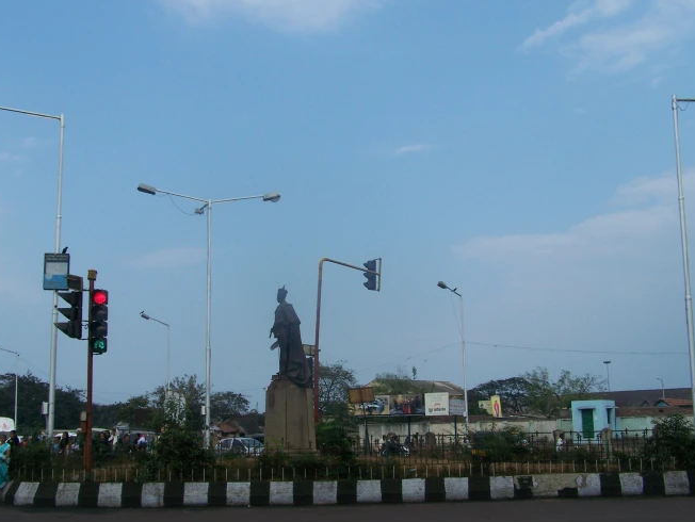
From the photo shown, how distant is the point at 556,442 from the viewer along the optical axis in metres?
15.0

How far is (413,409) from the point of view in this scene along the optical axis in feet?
183

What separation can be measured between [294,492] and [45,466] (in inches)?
191

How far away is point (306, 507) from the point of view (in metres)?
12.9

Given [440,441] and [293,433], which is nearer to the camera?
[440,441]

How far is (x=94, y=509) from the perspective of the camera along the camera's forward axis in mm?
12855

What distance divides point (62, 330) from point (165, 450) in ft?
9.45

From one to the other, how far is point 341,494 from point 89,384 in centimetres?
493

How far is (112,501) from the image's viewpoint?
13.1m

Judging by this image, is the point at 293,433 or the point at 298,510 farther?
the point at 293,433

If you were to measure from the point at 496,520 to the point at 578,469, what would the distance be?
12.7ft

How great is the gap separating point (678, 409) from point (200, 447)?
51078 millimetres

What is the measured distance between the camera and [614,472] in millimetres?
14126

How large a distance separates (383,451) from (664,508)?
199 inches

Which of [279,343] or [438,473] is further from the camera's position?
[279,343]

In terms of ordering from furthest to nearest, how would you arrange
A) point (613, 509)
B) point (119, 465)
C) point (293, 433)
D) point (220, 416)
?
point (220, 416) > point (293, 433) > point (119, 465) > point (613, 509)

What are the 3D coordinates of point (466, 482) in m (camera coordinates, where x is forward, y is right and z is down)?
(13.36, 2.05, 3.82)

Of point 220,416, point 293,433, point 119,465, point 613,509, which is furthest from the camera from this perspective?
point 220,416

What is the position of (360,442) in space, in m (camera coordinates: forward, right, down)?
(14.53, 0.25, 3.42)

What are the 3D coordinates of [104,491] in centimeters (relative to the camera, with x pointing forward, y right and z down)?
(1313, -415, 395)

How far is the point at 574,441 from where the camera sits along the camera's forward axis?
14915mm

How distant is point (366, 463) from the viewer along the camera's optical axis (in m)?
13.9

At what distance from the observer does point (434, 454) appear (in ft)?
47.5
